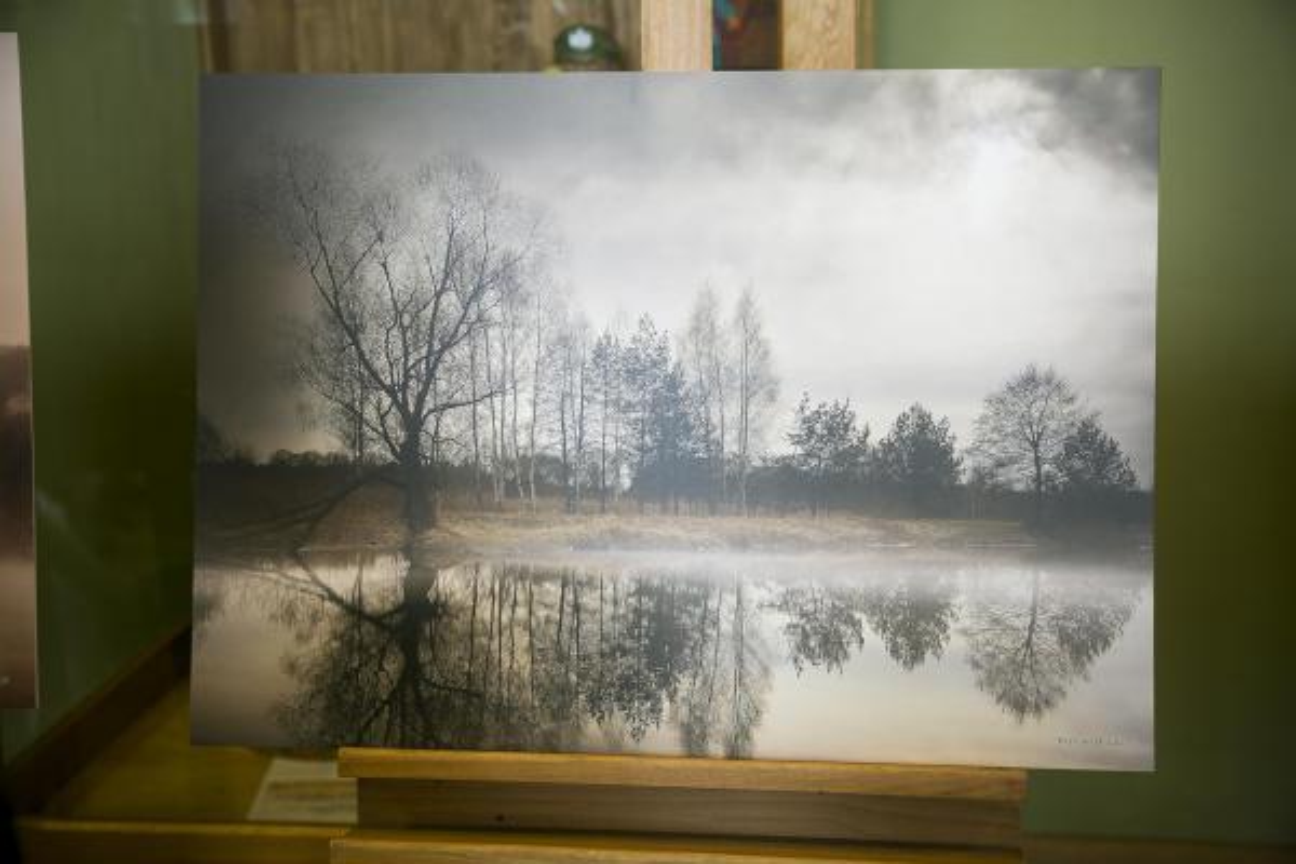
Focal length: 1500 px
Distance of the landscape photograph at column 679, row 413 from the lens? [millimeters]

938mm

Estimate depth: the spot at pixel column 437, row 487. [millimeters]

948mm

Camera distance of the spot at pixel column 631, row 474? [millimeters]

941mm

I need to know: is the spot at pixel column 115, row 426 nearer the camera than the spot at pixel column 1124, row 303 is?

no

